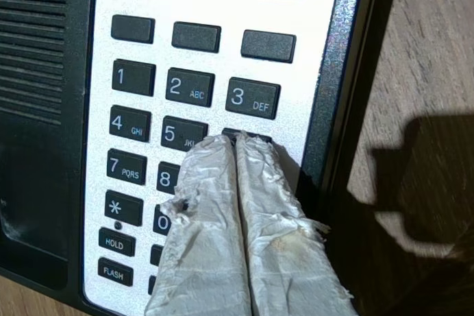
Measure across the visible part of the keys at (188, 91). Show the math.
Physical size ≈ 1.0 cm
Opposite edges: (187, 104), (192, 70)
Apparent size = √((192 - 187)² + (104 - 70)²) = 34 px
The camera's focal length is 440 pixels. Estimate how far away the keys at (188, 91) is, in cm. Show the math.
Distance = focal length × physical size / apparent size = 440 × 1.0 / 34 = 12.9 cm
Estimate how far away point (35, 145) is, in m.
0.170
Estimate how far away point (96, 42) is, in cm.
14.9
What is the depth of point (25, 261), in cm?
19.7
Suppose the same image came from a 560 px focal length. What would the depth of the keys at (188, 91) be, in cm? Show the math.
Distance = focal length × physical size / apparent size = 560 × 1.0 / 34 = 16.5 cm
